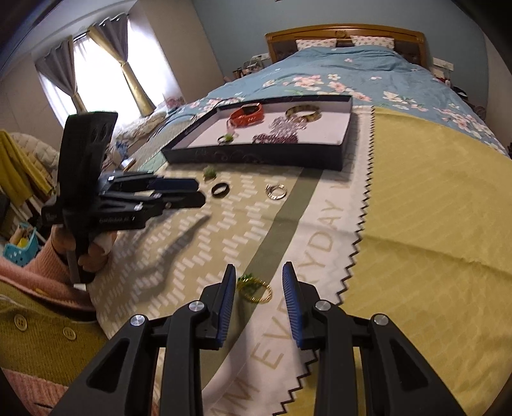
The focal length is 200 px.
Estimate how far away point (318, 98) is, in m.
0.287
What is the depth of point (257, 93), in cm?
63.2
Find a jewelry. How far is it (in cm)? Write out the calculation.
Location: (271, 188)
Edge pixels: (266, 192), (287, 191)
Apparent size = √((287 - 266)² + (192 - 191)²) = 21 px
True size ≈ 2.1 cm
Depth = focal length · true size / apparent size = 200 · 2.1 / 21 = 20.0 cm
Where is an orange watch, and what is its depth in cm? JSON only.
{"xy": [239, 120], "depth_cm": 32.2}
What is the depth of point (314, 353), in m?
0.095
